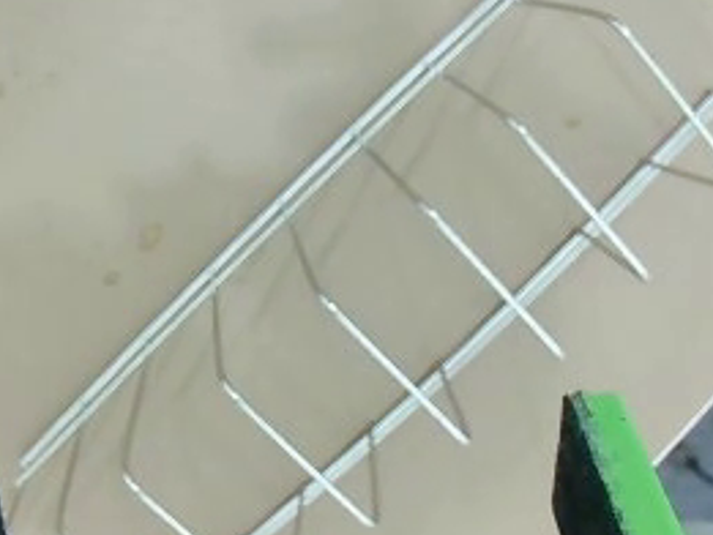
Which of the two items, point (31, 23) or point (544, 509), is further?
point (544, 509)

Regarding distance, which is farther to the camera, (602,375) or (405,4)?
(602,375)

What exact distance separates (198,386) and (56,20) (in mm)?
149

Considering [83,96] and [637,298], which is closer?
[83,96]

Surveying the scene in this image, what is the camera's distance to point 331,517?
0.401 m

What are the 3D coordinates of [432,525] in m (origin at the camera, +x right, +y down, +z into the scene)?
(0.032, 0.108, 0.406)

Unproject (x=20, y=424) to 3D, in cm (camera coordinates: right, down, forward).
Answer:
(-13.4, 6.4, 38.0)

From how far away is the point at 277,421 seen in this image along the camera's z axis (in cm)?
38.7

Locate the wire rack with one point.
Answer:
(381,337)

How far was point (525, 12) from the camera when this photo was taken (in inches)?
13.95

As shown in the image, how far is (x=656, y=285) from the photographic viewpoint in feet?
1.268

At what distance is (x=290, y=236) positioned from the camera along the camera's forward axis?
368mm

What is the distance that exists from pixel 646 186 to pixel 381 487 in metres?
0.159

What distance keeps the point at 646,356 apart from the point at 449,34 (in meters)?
0.153

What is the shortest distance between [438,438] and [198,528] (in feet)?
0.345

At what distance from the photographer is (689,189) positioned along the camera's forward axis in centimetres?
37.8

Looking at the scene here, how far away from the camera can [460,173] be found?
1.205 ft

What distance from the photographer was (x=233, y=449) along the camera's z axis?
15.30 inches
